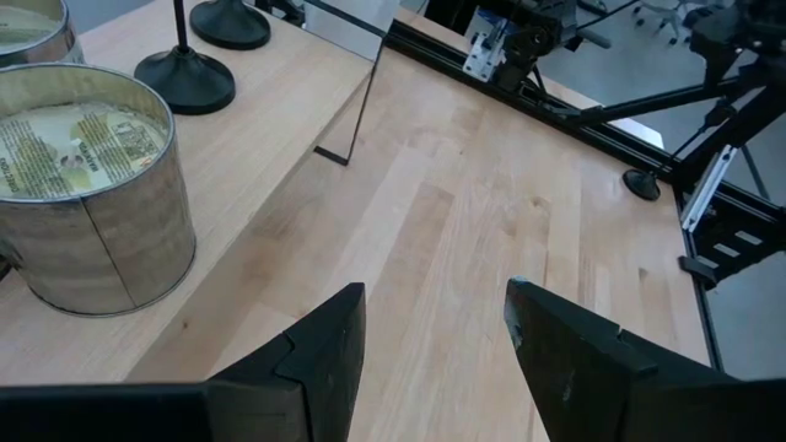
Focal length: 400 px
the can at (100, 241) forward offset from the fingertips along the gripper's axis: 4 centimeters
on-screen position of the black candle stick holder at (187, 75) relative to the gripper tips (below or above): above
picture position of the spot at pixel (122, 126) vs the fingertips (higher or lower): higher
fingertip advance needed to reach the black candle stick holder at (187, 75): 21 centimeters
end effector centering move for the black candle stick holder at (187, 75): left by 16 centimeters, up by 6 centimeters
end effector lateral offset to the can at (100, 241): left by 12 centimeters
